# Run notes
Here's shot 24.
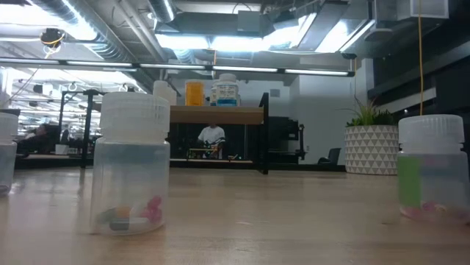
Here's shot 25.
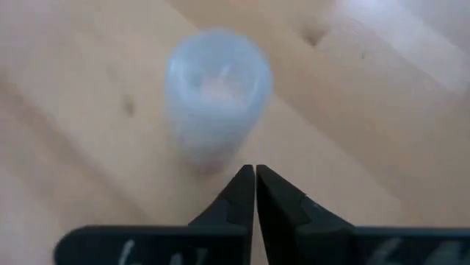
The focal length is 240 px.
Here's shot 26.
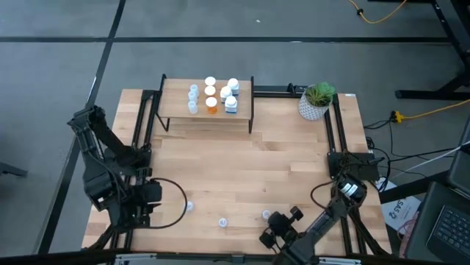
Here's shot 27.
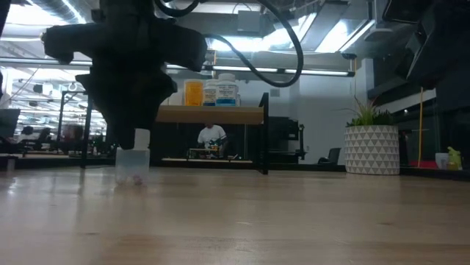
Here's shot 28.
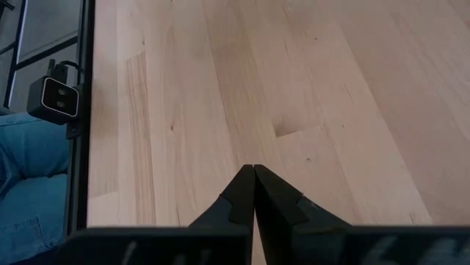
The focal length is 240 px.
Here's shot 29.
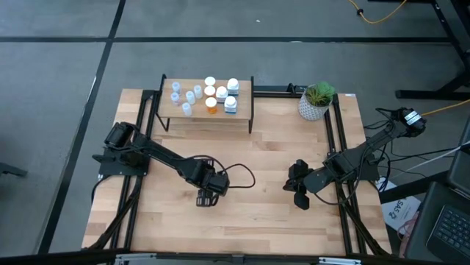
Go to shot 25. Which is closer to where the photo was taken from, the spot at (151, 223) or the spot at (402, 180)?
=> spot at (151, 223)
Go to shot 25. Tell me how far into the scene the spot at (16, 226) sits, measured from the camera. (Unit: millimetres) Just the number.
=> 101
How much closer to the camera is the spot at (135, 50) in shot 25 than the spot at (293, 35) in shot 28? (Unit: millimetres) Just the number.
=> 123
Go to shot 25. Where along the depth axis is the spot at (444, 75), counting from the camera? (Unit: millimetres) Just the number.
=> 172
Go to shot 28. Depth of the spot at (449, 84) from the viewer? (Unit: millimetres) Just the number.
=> 200
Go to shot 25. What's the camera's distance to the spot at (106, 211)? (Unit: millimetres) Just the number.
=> 108
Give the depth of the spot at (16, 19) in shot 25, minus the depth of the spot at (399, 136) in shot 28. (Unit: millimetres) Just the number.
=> -66
